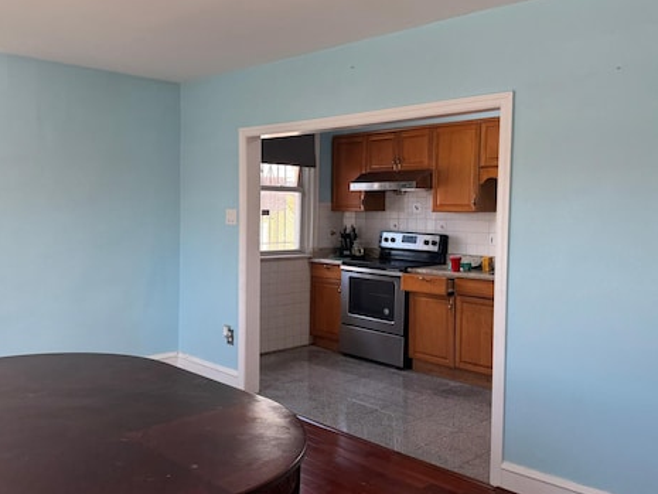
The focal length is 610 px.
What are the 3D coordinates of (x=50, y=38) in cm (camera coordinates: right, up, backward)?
(-161, 120, -340)

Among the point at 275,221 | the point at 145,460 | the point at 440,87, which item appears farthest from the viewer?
the point at 275,221

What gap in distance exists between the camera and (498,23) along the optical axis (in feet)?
9.58

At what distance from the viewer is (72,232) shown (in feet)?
13.6

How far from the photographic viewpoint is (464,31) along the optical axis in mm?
3036

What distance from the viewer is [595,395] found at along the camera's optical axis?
270 cm

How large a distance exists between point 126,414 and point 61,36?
2456mm

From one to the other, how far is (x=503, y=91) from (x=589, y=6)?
0.48 m

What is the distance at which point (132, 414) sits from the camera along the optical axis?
5.92ft

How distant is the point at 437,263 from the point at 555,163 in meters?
2.76

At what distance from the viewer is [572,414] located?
2.76 metres

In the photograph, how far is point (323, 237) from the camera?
240 inches

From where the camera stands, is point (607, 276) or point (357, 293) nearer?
point (607, 276)

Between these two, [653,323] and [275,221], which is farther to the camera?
[275,221]

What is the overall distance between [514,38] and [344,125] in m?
1.09

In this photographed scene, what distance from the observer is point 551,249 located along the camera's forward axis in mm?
2805

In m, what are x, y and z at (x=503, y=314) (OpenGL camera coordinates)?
(0.83, -0.33, -2.97)

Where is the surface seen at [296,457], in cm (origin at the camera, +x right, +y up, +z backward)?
(-8, -54, -155)

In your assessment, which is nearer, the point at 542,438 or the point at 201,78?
the point at 542,438

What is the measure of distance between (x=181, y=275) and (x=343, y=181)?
1.99m

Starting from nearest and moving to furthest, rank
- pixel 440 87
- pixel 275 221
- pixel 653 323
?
pixel 653 323, pixel 440 87, pixel 275 221

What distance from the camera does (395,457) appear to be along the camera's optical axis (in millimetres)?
3329

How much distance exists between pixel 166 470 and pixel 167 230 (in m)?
3.44
